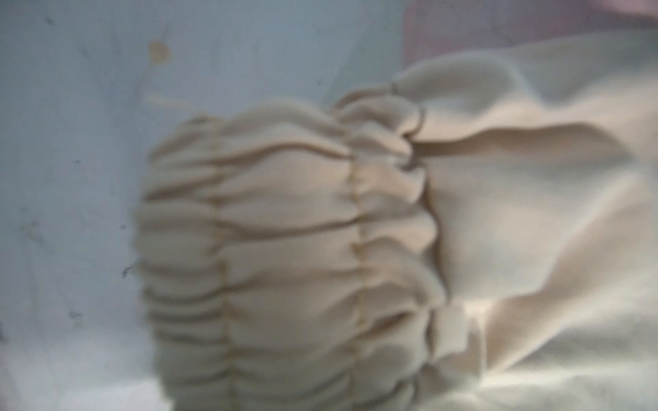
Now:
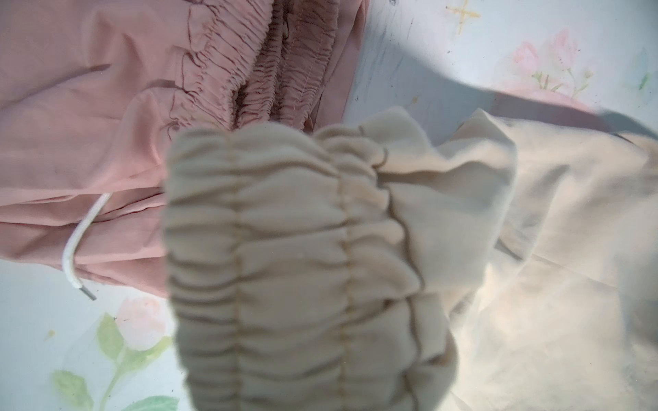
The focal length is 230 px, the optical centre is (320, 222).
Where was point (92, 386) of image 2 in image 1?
out of view
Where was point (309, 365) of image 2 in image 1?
moved
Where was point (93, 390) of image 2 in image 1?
out of view
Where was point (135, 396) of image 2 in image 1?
out of view
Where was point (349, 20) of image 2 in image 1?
out of view
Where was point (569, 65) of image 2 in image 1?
out of view
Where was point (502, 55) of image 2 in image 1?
out of view
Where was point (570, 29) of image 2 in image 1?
out of view
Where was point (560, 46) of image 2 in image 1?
out of view
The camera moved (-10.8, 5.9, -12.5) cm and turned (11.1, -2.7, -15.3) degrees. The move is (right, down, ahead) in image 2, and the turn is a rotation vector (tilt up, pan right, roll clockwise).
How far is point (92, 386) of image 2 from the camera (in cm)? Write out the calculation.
In image 1: out of view, so can't triangulate
Estimated depth ≈ 19.0 cm
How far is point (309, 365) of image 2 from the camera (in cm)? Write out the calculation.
In image 1: it moved, so can't triangulate
Estimated depth ≈ 7.1 cm
